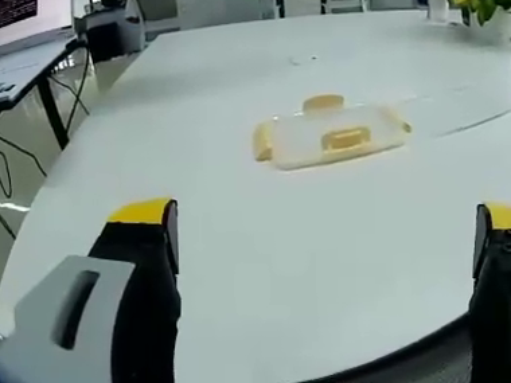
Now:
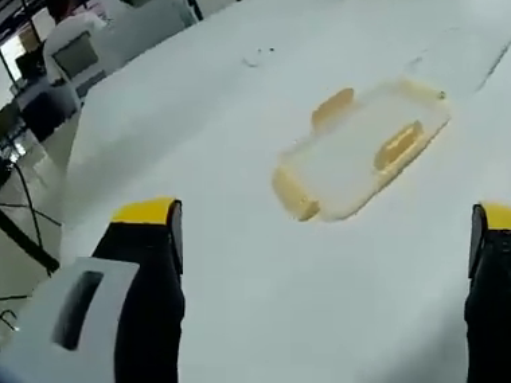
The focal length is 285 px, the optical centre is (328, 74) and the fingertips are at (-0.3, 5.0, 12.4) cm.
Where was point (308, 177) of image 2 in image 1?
[275, 136]
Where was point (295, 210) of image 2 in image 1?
[256, 152]
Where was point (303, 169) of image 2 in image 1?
[274, 130]
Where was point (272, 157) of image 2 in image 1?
[265, 120]
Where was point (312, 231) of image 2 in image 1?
[258, 168]
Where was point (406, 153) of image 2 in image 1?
[349, 148]
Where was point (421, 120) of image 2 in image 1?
[371, 129]
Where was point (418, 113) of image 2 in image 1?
[377, 128]
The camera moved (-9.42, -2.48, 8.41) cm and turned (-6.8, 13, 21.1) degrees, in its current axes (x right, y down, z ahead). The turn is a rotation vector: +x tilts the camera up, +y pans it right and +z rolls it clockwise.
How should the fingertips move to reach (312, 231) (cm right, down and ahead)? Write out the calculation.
Match in image 1: (258, 168)
Lens distortion: noticeable, but triangulation still works here
Corrected for the turn = (258, 168) rotated by (6.8, -13, -21.1) degrees = (225, 169)
Shift in x = 225 - 312 = -87 px
Pixels from centre = 225 - 328 = -103 px
Depth = (focal length · move right - pixels from centre · move ahead) / shift = (285 · (-9.42) - (-103) · 8.41) / (-87) = (-2684.7 - (-866.23)) / (-87) = -1818.47 / (-87) = 20.9 cm
Right of the camera ≈ -1.3 cm
Down from the camera ≈ 13.0 cm
Offset = (right, down, depth) - fingertips = (-1.3, 13.0, 20.9) - (-0.3, 5.0, 12.4) = (-1.0, 8.0, 8.5) cm
Between the fingers? no
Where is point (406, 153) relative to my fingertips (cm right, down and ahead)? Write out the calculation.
Match in image 1: (349, 148)
Lens distortion: small
Corrected for the turn = (349, 148) rotated by (6.8, -13, -21.1) degrees = (304, 113)
Shift in x = 304 - 406 = -102 px
Pixels from centre = 304 - 328 = -24 px
Depth = (focal length · move right - pixels from centre · move ahead) / shift = (285 · (-9.42) - (-24) · 8.41) / (-102) = (-2684.7 - (-201.84)) / (-102) = -2482.86 / (-102) = 24.3 cm
Right of the camera ≈ 7.1 cm
Down from the camera ≈ 7.2 cm
Offset = (right, down, depth) - fingertips = (7.1, 7.2, 24.3) - (-0.3, 5.0, 12.4) = (7.4, 2.2, 11.9) cm
Between the fingers? no
